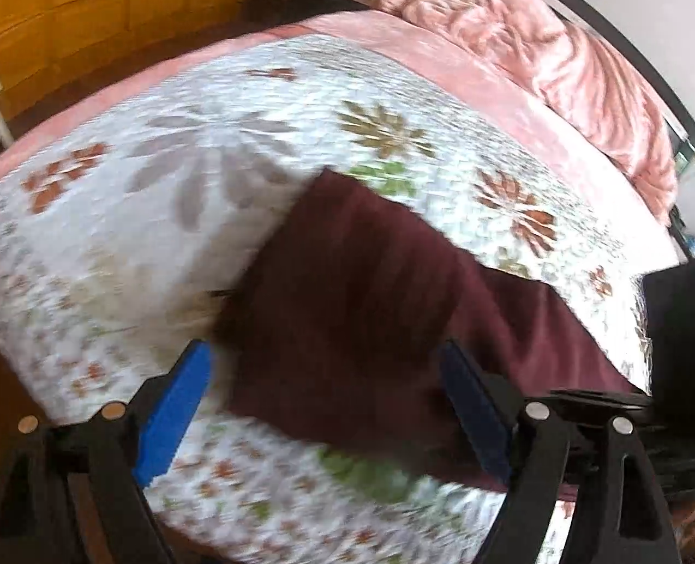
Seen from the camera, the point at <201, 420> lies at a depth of 17.4 centimetres.
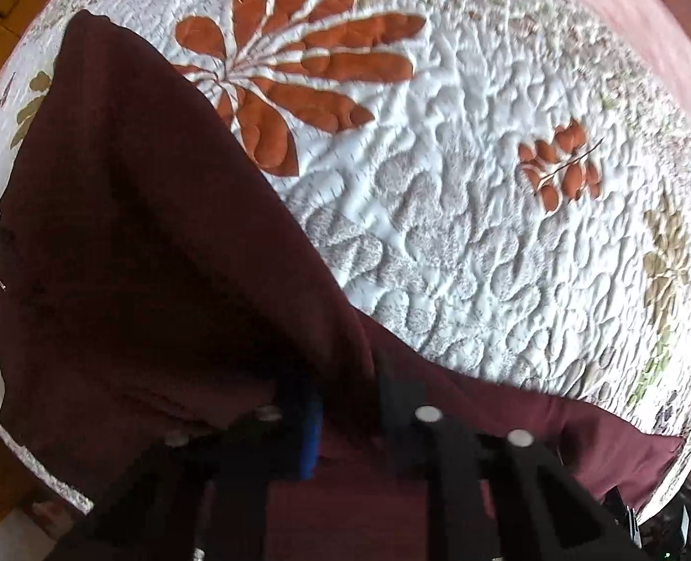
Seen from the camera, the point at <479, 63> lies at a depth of 13.9 centimetres.
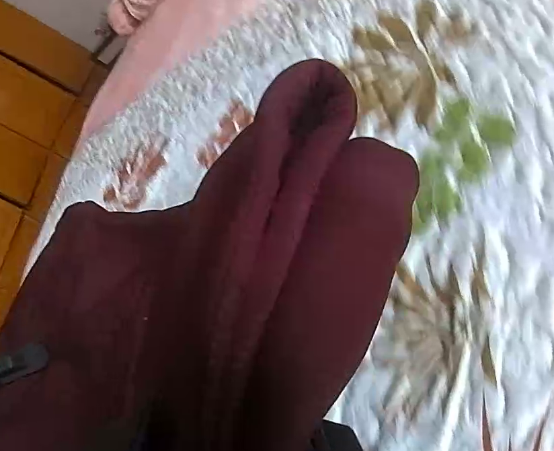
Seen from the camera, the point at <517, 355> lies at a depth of 14.6 centimetres.
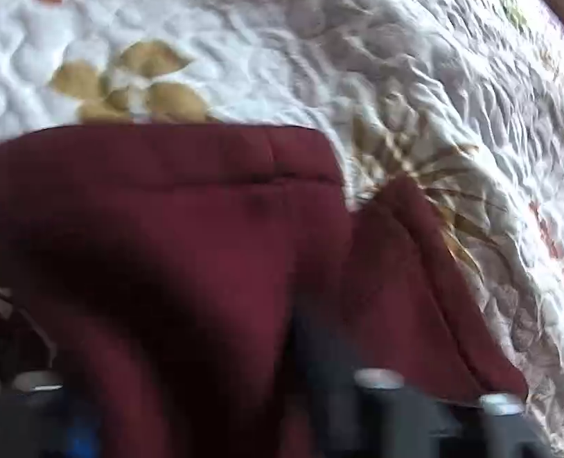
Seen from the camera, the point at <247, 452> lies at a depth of 10.0 centimetres.
